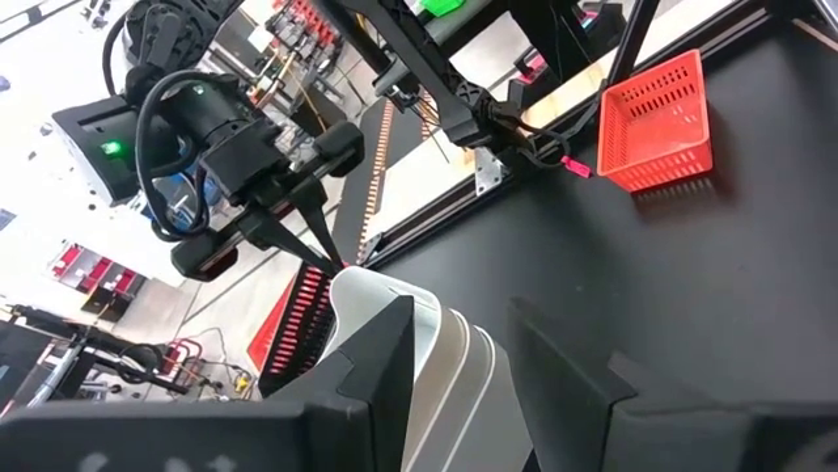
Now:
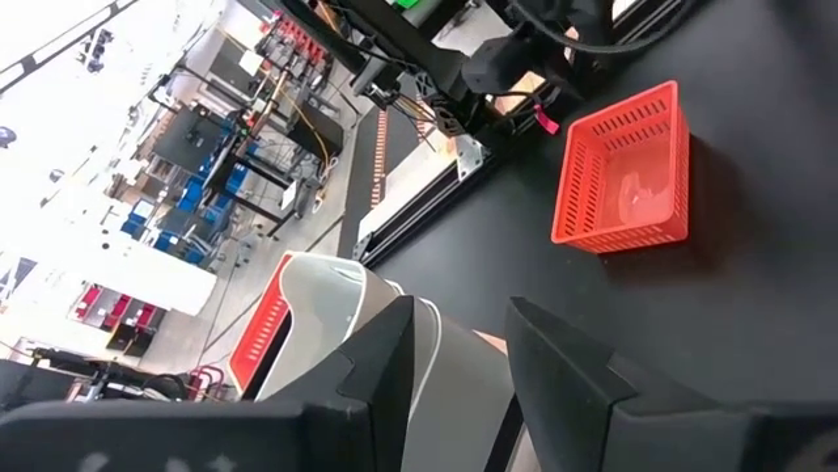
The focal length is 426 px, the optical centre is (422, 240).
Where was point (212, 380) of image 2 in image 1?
[190, 354]
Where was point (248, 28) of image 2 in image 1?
[261, 4]
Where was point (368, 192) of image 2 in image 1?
[367, 183]
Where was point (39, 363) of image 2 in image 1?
[17, 321]
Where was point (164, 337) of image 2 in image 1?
[142, 305]
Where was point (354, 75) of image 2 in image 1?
[376, 74]
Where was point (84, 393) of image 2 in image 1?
[58, 355]
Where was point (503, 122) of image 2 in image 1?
[525, 148]
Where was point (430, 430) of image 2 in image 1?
[480, 441]
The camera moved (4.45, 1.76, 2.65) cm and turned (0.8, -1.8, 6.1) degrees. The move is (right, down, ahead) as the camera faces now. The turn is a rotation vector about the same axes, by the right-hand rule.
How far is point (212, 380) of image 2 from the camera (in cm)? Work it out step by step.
Same point in image 1: (190, 354)
Lens distortion: small
With the camera's turn undone = (190, 354) rotated by (-0.8, 1.8, -6.1) degrees = (220, 382)
Disparity in x = 220 - 212 = 8 px, too small to triangulate
Depth by eye ≈ 361.9 cm
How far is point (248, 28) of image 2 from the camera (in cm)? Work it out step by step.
Same point in image 1: (261, 4)
Lens distortion: small
With the camera's turn undone = (261, 4) rotated by (-0.8, 1.8, -6.1) degrees = (254, 32)
Disparity in x = 254 - 248 = 6 px, too small to triangulate
Depth by eye ≈ 456.5 cm
